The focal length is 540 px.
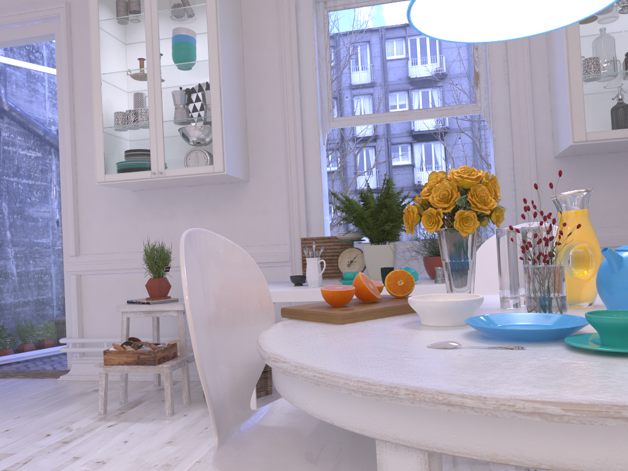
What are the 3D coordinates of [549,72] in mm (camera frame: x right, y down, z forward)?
(1313, -910, 3028)

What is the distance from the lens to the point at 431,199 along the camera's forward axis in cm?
128

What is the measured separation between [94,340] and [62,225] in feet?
2.73

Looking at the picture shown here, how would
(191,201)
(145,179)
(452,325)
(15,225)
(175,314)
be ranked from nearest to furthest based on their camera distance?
(452,325) → (175,314) → (145,179) → (191,201) → (15,225)

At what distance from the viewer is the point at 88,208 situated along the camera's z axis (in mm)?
3673

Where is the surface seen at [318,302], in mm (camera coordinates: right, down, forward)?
(28, 406, 3321)

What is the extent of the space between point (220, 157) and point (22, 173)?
7.50 ft

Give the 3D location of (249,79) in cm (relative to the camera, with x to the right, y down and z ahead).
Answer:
(-40, -99, 344)

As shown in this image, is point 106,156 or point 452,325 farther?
point 106,156

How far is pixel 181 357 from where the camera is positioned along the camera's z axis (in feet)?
9.37

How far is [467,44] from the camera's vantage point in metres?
3.30

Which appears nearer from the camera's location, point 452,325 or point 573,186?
point 452,325

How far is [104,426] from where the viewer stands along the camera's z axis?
8.44 ft

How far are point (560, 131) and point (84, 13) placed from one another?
10.3ft

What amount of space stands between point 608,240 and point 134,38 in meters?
2.90

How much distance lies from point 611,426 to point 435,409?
0.17 metres

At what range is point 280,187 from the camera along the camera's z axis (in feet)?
11.1

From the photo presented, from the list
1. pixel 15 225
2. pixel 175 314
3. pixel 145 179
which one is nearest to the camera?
pixel 175 314

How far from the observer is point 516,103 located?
3.09 m

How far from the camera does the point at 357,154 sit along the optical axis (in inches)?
198

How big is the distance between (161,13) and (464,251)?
258cm

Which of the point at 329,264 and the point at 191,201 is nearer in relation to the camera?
the point at 329,264

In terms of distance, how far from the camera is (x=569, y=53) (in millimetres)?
2662
